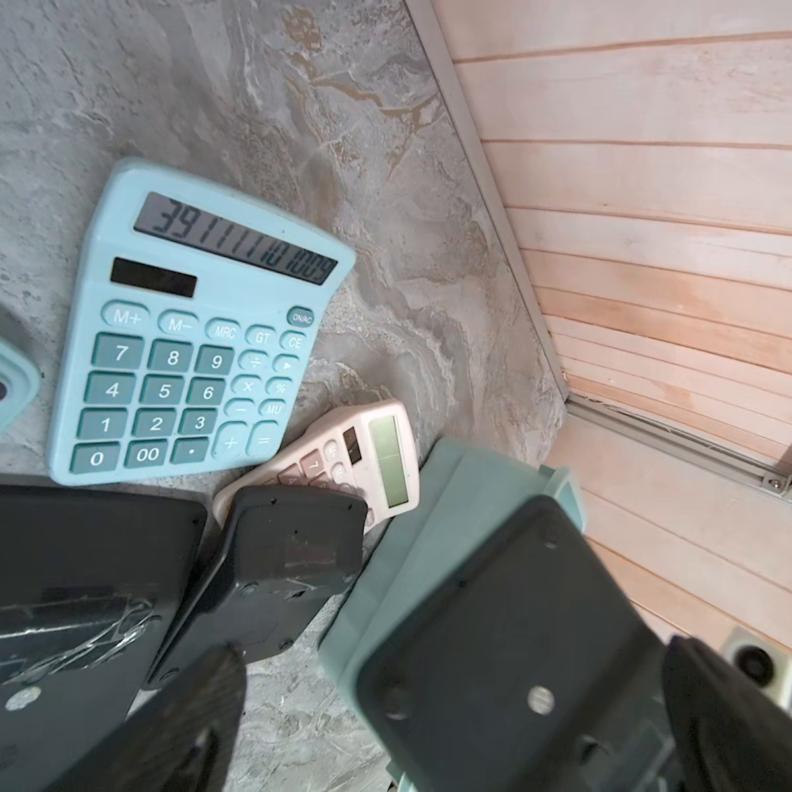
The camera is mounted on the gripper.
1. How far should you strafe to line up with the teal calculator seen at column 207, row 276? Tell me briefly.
11.4cm to the left, approximately.
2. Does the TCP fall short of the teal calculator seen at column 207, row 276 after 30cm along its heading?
no
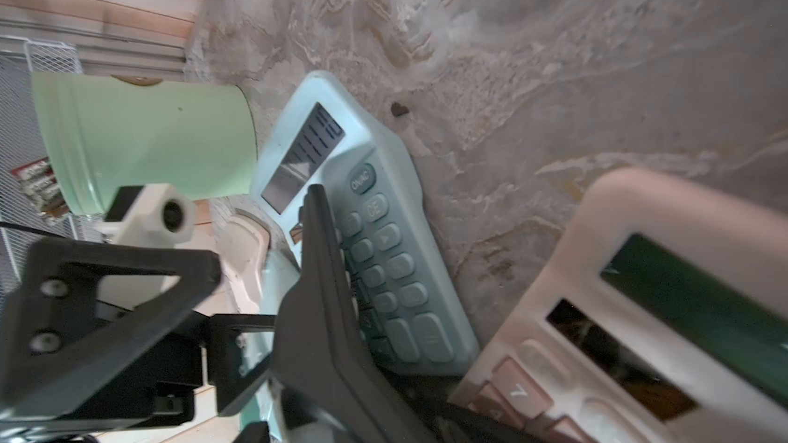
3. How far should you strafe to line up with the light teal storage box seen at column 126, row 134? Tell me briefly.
18.1cm to the left, approximately.
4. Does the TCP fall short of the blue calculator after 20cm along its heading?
no
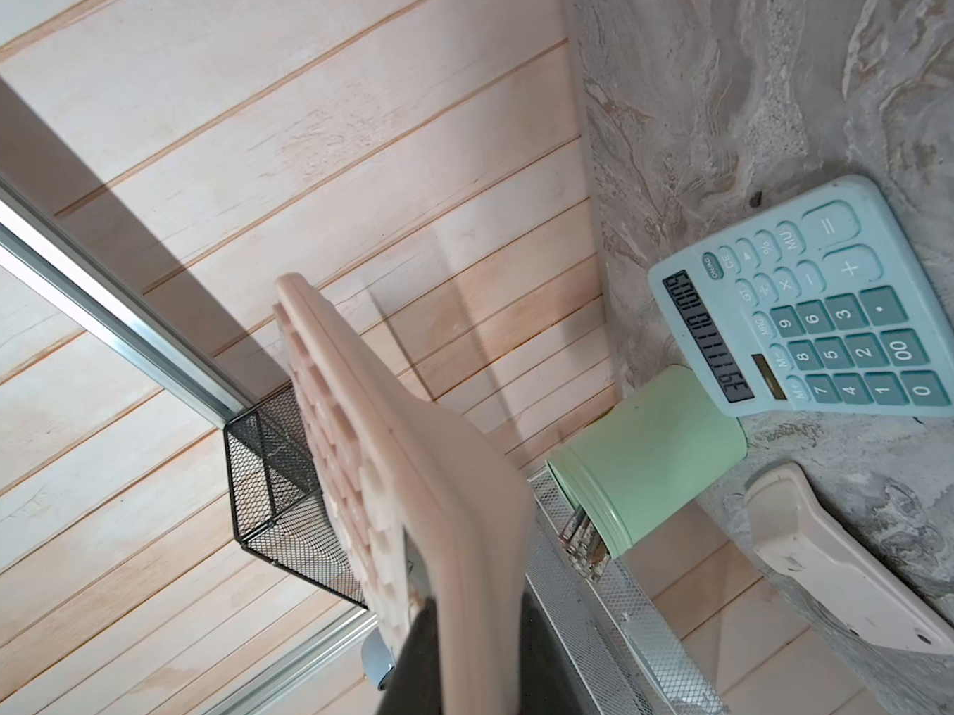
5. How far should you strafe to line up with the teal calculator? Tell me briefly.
17.4cm to the right, approximately.
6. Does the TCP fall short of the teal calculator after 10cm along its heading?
yes
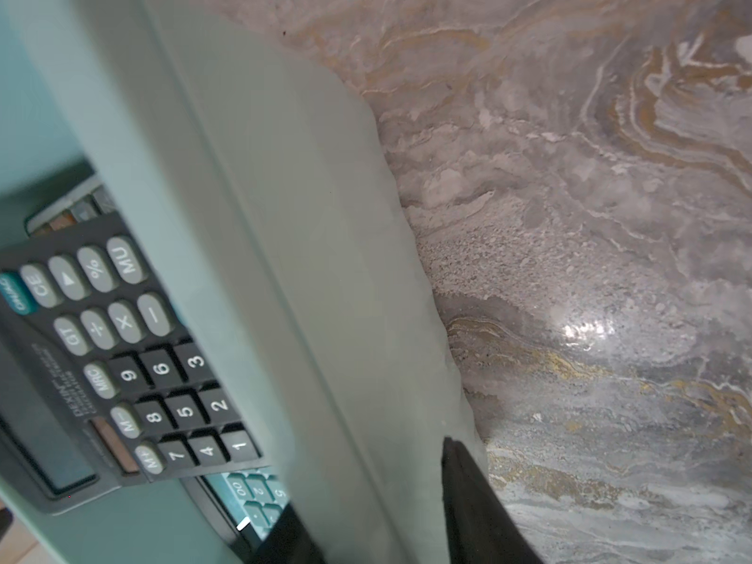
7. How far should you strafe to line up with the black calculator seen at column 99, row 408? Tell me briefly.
14.3cm to the left, approximately.
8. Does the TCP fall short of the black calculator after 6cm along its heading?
no
